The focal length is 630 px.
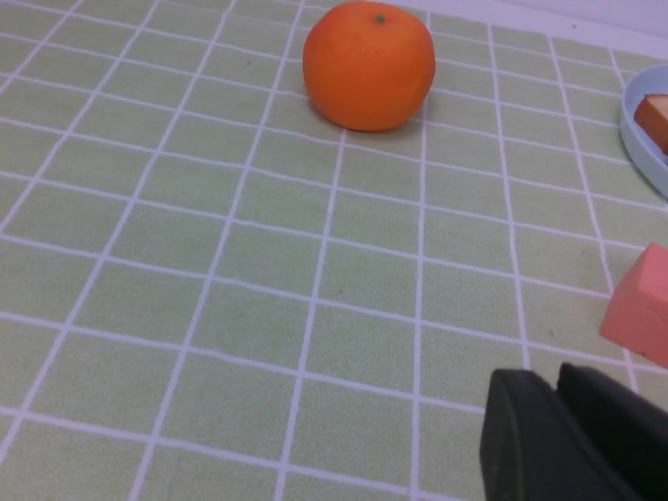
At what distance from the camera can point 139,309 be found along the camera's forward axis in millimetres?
249

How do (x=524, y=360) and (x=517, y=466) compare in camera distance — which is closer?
(x=517, y=466)

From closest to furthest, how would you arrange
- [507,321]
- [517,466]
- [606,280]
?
[517,466] < [507,321] < [606,280]

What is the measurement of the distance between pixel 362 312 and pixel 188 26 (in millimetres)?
245

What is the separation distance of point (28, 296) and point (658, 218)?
1.044 ft

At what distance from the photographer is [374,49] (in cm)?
32.5

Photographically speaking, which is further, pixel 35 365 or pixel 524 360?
pixel 524 360

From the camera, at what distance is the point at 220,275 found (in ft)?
0.882

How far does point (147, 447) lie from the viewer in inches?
8.32

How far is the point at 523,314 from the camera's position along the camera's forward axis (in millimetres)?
286

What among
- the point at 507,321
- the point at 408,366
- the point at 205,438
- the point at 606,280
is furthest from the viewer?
the point at 606,280

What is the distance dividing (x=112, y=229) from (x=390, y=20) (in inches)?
7.08

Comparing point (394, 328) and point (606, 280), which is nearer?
point (394, 328)

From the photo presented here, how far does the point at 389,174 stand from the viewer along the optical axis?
338 millimetres

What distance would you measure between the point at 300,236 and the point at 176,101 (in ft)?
0.389

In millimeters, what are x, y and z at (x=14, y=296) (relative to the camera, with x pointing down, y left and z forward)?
(18, 126, 242)

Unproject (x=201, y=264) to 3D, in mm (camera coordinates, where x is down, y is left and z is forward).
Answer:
(6, 58, 272)

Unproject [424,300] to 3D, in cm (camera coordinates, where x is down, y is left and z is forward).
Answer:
(2.2, -4.0, 28.1)

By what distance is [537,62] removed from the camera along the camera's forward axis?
1.491ft

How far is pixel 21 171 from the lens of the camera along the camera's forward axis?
0.953 ft

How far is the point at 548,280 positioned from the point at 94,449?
212 mm

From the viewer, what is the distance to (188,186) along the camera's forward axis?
304mm

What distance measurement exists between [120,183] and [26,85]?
0.095 m
